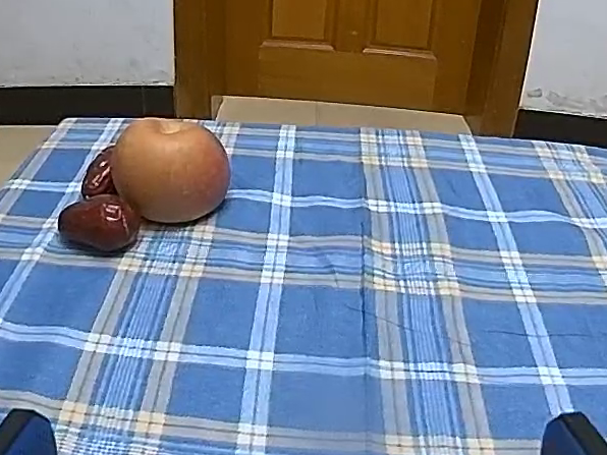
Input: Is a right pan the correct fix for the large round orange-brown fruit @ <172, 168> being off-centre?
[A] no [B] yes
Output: A
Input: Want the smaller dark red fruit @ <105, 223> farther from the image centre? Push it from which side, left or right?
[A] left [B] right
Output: B
